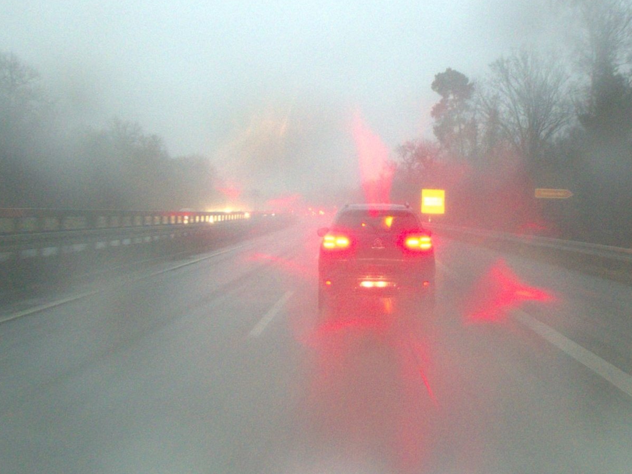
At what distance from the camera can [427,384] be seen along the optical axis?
1165 cm

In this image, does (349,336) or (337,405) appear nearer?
(337,405)

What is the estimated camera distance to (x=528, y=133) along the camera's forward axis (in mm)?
33883

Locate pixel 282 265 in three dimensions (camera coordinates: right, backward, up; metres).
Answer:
(-0.46, -11.86, -0.37)

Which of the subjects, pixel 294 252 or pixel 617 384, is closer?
pixel 617 384

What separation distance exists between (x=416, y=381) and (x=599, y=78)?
130ft

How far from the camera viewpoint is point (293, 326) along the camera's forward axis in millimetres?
11654

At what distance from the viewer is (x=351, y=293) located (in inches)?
466

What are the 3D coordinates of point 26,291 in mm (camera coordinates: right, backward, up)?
(-5024, -15298, -897)

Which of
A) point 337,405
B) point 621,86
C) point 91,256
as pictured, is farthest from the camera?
point 621,86

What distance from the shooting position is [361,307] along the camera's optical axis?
11911 millimetres

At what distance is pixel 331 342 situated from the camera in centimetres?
1177

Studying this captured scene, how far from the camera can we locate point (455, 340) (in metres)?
11.8

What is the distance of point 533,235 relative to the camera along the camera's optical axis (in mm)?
34034

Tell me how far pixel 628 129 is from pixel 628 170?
2.20 metres

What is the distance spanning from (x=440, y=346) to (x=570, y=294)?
77.5 ft

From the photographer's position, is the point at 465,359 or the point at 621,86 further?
the point at 621,86

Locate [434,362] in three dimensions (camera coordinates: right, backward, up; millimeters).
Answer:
(1659, -11821, -1672)

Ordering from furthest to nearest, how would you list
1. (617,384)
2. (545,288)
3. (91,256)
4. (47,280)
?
(545,288), (91,256), (47,280), (617,384)

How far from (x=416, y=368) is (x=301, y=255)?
2.20m

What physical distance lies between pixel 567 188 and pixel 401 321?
24.0m

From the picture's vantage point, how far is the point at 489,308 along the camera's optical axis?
1162 centimetres

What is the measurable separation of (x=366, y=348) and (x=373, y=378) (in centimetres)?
39
